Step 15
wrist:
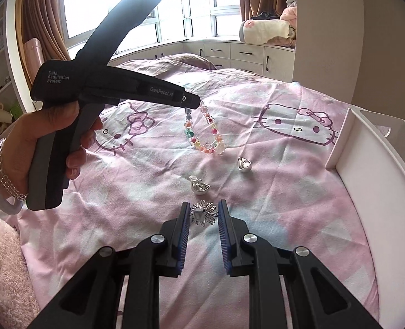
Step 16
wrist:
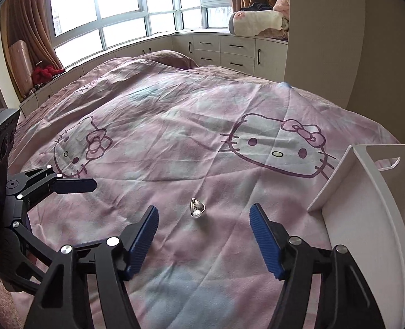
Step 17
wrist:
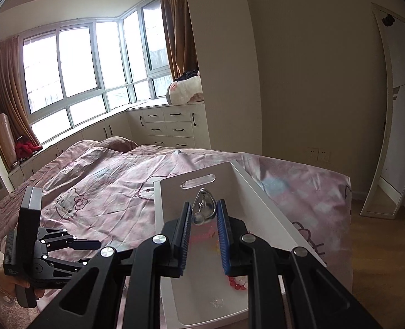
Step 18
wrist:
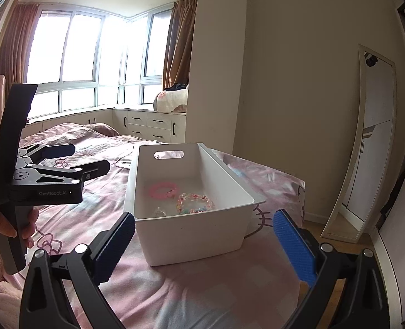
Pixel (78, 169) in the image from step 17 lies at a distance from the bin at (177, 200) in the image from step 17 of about 58.1 cm.
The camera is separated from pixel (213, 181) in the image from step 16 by 21.0 cm.
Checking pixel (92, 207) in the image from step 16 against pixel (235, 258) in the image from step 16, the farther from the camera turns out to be pixel (92, 207) in the image from step 16.
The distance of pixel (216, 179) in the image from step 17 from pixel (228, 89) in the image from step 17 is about 75.2 cm.
